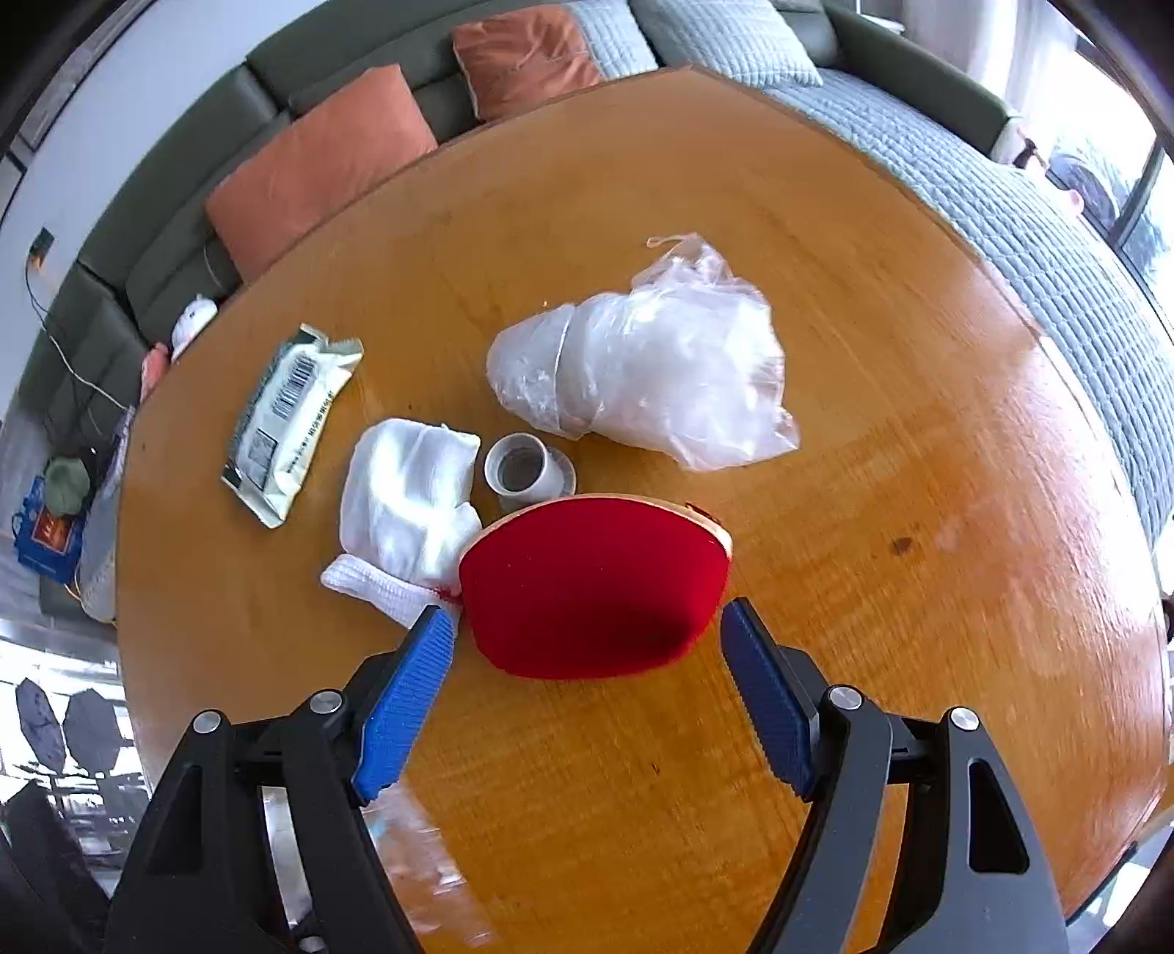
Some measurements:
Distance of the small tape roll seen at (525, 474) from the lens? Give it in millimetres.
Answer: 165 millimetres.
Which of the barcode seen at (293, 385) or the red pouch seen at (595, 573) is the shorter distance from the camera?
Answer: The red pouch.
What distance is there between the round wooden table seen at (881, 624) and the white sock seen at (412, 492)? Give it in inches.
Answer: 7.3 inches.
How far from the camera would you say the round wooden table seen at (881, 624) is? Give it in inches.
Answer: 5.3 inches.
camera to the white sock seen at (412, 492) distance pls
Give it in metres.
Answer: 0.162 metres.
